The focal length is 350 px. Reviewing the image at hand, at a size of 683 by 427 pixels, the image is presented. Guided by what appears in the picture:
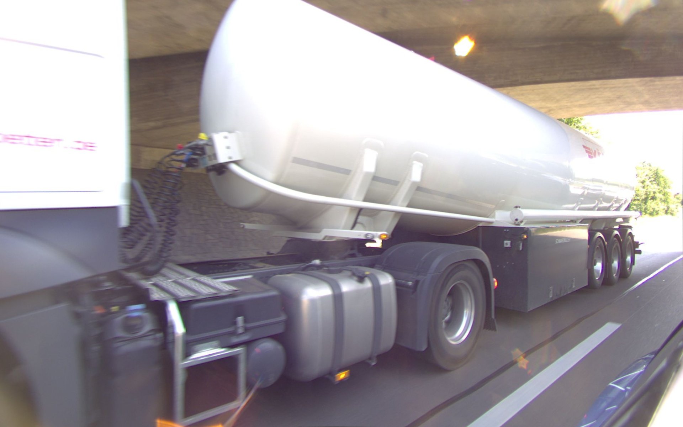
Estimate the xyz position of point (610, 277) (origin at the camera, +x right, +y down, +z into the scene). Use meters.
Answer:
(5.65, 1.35, 7.28)

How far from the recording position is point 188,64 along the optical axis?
1859mm

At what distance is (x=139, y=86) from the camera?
171 centimetres

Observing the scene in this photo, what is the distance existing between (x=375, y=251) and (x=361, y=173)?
2040 mm

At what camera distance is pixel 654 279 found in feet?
25.6

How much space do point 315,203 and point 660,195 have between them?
335ft

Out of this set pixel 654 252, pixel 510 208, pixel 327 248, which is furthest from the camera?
pixel 654 252

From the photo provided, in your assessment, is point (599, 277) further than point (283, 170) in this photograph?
Yes

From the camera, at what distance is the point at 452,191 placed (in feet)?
13.1

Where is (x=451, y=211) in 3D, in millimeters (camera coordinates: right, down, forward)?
(1328, 26, 4097)

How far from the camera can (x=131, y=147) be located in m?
1.69

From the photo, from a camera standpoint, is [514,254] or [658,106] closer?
[514,254]

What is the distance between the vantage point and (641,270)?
901cm

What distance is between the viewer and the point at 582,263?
232 inches

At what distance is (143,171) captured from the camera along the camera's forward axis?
5.71 feet

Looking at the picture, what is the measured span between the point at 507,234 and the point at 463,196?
1149mm

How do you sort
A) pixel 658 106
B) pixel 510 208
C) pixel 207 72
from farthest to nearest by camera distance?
pixel 658 106
pixel 510 208
pixel 207 72

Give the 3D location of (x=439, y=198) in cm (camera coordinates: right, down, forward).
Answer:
(117, -12, 405)

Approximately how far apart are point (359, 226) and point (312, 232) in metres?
0.63

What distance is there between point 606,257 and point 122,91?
832 cm

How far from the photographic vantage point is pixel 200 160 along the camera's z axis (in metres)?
1.91

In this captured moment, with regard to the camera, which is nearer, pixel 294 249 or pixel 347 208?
pixel 347 208

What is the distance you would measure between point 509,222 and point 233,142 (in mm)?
4113
